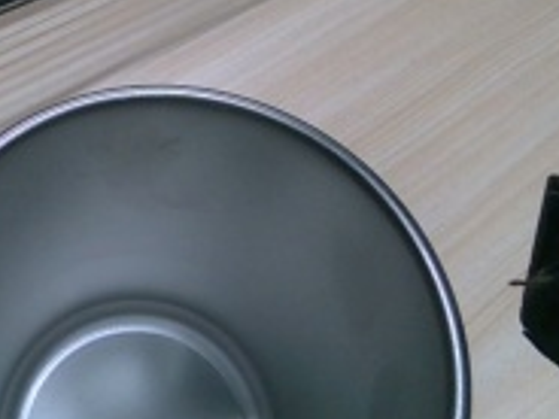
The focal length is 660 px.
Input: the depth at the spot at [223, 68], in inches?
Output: 10.2 in
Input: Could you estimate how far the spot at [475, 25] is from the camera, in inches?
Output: 12.0 in
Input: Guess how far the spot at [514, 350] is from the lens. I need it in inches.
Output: 9.0 in
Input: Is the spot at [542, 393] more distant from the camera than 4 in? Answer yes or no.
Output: Yes
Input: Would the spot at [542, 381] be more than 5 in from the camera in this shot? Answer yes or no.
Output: Yes
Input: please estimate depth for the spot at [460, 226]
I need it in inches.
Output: 9.8 in
